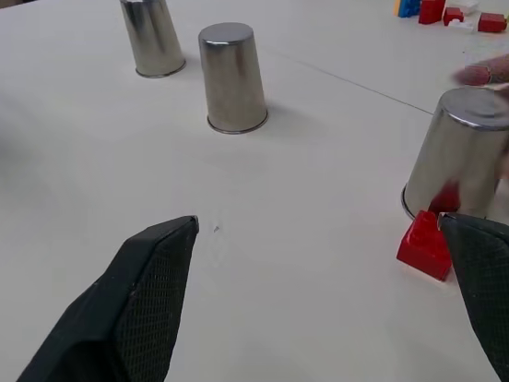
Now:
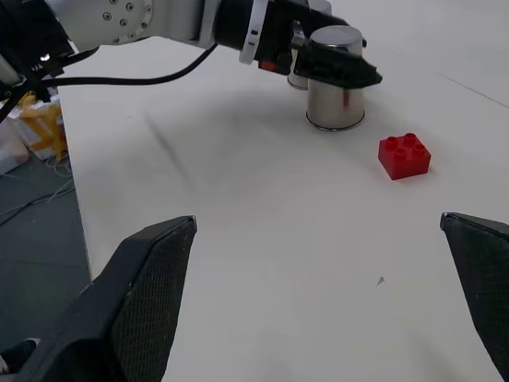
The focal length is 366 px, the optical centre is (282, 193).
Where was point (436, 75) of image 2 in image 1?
[282, 58]
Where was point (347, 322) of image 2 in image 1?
[201, 279]
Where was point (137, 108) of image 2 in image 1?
out of view
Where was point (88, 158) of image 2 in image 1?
out of view
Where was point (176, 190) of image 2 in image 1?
[24, 193]
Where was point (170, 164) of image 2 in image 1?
[15, 169]
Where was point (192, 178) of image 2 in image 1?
[42, 179]
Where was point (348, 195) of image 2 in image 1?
[202, 170]
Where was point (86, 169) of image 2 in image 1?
out of view
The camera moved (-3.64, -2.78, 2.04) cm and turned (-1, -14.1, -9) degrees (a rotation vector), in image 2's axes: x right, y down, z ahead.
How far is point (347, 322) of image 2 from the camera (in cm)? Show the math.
Match in image 1: (201, 279)
Lens distortion: small
Without the rotation = (201, 279) rotated by (1, 14.1, 9) degrees = (281, 264)
Shift in x = 281 - 347 = -66 px
Pixels from centre = 281 - 282 = -1 px
Depth = (focal length × move right - pixels from centre × move ahead) / shift = (366 × (-3.64) - (-1) × 2.04) / (-66) = (-1332.24 - (-2.04)) / (-66) = -1330.2 / (-66) = 20.2 cm
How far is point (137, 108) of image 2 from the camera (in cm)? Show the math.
Match in image 1: out of view, so can't triangulate
Depth by eye ≈ 38.8 cm
